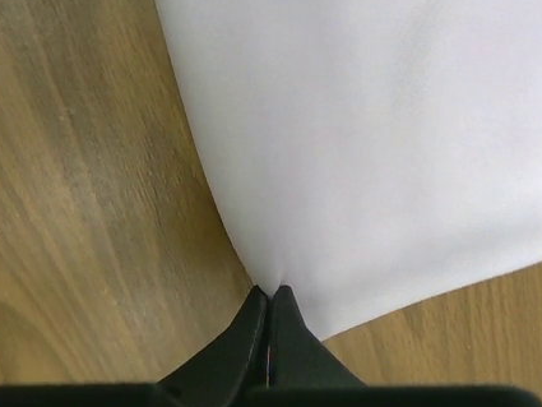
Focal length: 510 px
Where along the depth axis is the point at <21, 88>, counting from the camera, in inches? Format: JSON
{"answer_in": 5.6}

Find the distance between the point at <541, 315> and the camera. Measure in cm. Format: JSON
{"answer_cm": 19.0}

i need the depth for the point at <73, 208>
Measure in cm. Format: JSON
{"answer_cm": 15.4}

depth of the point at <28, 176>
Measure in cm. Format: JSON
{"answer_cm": 14.9}

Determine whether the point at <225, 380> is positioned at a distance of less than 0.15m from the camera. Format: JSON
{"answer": true}

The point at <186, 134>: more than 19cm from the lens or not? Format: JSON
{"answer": false}

